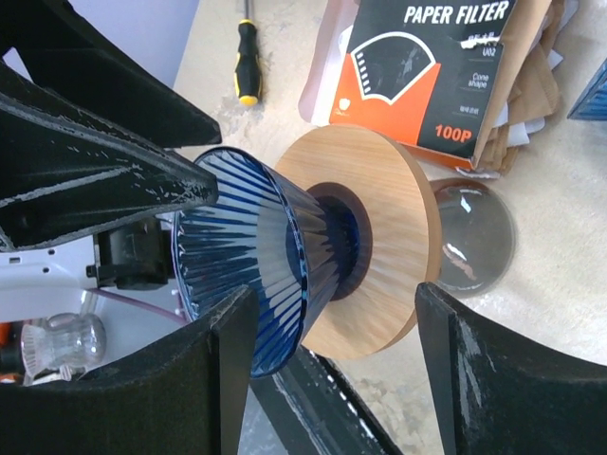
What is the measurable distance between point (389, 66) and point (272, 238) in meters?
0.160

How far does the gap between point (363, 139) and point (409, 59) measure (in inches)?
4.72

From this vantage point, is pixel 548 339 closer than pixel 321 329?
No

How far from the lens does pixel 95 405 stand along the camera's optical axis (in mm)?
63

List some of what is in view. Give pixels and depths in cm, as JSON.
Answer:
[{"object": "dripper", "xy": [248, 246], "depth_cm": 22.2}]

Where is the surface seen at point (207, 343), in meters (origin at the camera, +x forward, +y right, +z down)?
(0.106, -0.024, 0.029)

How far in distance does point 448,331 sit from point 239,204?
5.05 inches

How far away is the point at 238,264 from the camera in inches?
8.67

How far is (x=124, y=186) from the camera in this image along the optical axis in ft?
0.565

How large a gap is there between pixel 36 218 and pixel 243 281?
0.094 m

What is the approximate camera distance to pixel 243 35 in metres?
0.479

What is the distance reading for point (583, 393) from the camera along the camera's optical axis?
52 mm

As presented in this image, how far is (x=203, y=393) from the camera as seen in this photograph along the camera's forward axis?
0.336 ft

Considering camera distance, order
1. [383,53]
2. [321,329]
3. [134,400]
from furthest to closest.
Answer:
[383,53] > [321,329] > [134,400]

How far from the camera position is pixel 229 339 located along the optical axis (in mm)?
117

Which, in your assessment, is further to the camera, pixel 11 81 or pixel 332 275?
pixel 332 275

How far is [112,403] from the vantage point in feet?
0.221

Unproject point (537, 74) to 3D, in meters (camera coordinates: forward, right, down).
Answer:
(0.243, 0.144, -0.095)
